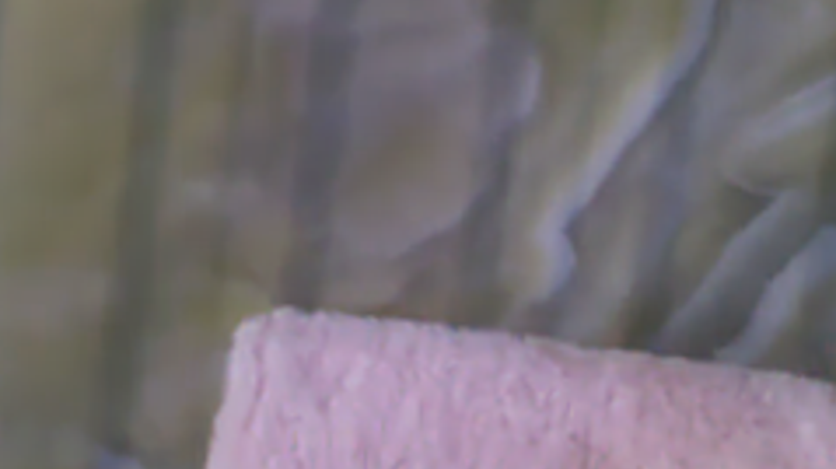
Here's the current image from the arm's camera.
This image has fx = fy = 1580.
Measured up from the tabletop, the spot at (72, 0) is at 0.000 metres.
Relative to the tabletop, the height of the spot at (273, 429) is 0.056 metres.
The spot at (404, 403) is 0.058 metres above the tabletop.
